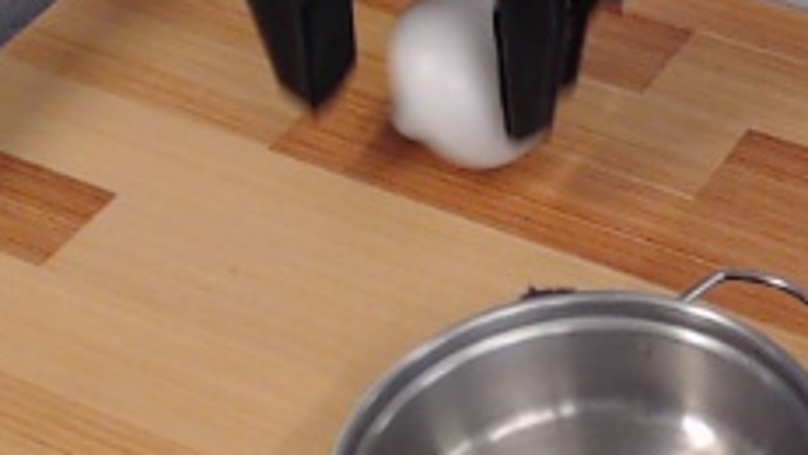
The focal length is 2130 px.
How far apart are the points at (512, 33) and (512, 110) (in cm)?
2.3
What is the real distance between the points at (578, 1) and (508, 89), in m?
0.027
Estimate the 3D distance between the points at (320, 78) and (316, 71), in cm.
0.3
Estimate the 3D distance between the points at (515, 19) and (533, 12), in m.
0.005
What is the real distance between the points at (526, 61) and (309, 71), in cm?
6.0
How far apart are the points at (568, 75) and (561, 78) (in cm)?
0.2
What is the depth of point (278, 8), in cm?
49.4
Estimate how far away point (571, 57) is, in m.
0.510
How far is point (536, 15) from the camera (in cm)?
47.5
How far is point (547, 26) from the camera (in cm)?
47.6
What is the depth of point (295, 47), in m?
0.501
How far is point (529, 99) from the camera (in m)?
0.492
